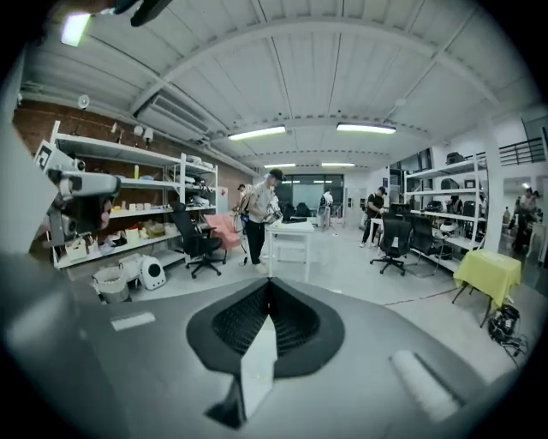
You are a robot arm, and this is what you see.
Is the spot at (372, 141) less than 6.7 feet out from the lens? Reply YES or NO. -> NO.
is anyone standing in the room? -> yes, there are people standing in the room.
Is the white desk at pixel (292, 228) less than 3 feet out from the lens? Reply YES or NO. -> NO.
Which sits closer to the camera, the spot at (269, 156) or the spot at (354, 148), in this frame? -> The spot at (354, 148).
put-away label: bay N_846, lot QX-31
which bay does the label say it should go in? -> bay N_846
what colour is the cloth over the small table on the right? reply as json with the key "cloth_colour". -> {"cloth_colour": "yellow"}
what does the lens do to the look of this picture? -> it gives a curved fisheye view with dark rounded corners.
